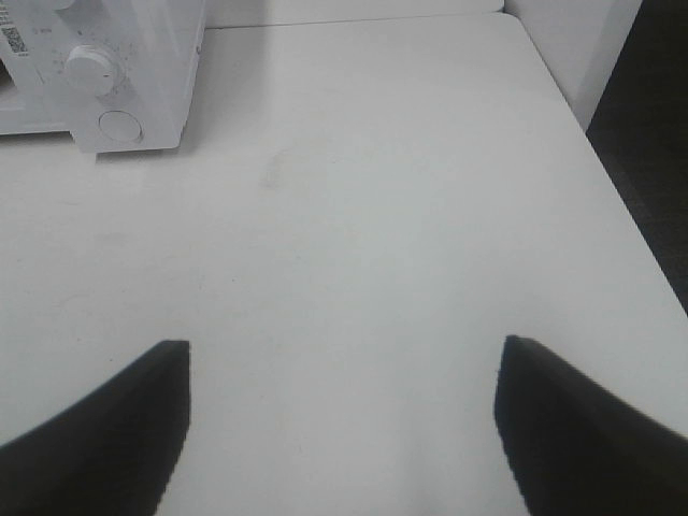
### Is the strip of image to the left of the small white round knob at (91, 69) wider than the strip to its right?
No

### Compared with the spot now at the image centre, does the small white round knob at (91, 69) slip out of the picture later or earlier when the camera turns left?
Later

